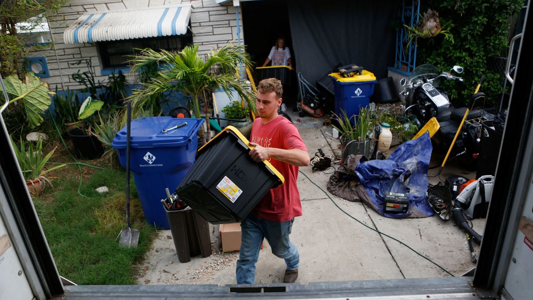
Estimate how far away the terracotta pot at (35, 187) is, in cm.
482.8
